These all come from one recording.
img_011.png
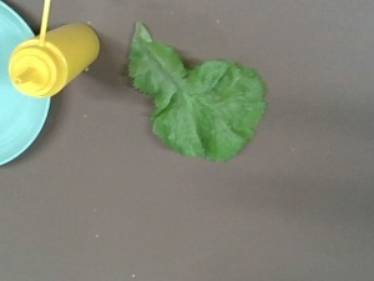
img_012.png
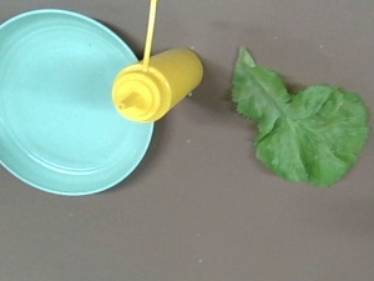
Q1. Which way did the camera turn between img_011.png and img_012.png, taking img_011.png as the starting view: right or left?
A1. left

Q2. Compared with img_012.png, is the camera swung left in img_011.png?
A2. no

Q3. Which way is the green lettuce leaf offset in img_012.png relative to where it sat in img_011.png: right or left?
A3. right

